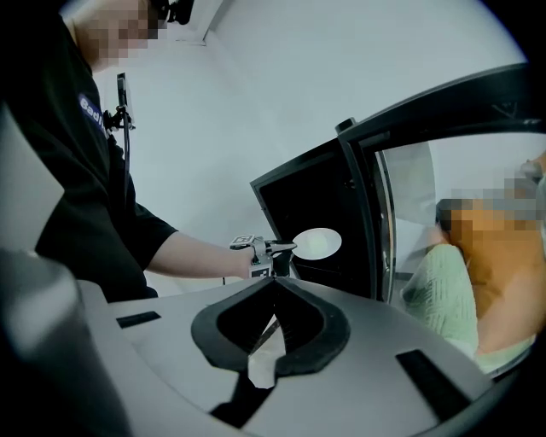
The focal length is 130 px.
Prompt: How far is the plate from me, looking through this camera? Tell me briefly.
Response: Close to 15 inches.

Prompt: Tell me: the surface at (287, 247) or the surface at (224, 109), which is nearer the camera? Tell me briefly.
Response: The surface at (287, 247), it seems.

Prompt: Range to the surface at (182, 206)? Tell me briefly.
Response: Around 23 inches.

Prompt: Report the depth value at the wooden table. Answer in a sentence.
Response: I can't find the wooden table in this picture.

